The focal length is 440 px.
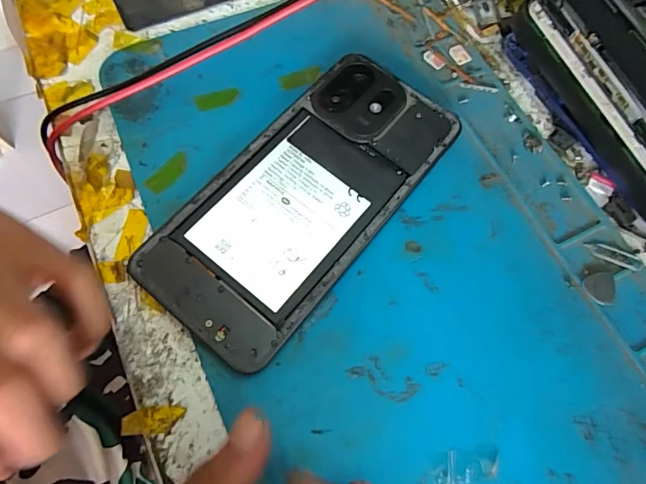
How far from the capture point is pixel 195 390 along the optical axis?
0.18 metres

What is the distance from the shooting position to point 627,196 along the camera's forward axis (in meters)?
0.22

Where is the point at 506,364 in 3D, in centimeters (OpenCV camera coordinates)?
(7.7, 5.2, 18.8)

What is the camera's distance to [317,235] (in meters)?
0.20

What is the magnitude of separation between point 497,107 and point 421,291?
0.11m

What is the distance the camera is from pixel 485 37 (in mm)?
255

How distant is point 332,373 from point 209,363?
5.1 centimetres

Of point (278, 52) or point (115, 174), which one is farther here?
point (278, 52)

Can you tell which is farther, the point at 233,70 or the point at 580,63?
the point at 233,70

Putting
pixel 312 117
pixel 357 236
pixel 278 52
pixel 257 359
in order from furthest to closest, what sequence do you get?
pixel 278 52, pixel 312 117, pixel 357 236, pixel 257 359

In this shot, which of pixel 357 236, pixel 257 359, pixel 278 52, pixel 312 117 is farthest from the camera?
pixel 278 52

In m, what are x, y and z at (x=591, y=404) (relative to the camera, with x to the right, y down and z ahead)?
(0.110, 0.067, 0.183)

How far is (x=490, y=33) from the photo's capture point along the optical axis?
10.07 inches

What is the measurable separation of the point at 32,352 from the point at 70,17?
0.671 feet

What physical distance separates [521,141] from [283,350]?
0.528ft

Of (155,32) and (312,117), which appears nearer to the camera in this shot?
(312,117)

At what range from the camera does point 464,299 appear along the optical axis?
7.83 inches

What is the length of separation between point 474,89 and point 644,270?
12.2cm

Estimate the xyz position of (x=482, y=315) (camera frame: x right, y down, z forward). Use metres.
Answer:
(0.070, 0.033, 0.196)

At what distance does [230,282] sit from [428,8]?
19.9cm

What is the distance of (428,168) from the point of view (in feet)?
0.70

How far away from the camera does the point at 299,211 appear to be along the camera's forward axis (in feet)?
0.66

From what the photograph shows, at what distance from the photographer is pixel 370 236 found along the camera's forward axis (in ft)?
0.65
